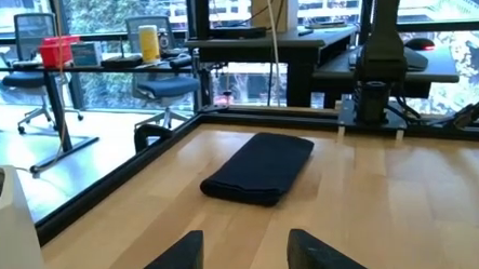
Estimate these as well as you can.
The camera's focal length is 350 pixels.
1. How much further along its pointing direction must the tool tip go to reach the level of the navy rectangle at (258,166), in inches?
About 16.2 inches, forward only.
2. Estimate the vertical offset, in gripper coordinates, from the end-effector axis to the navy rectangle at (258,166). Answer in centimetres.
It's 9.7 centimetres down in the gripper's frame.
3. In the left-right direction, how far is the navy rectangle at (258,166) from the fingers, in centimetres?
It comes to 5.3 centimetres to the right.
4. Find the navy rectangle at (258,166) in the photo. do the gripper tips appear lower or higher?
In the photo, the gripper tips appear lower than the navy rectangle at (258,166).
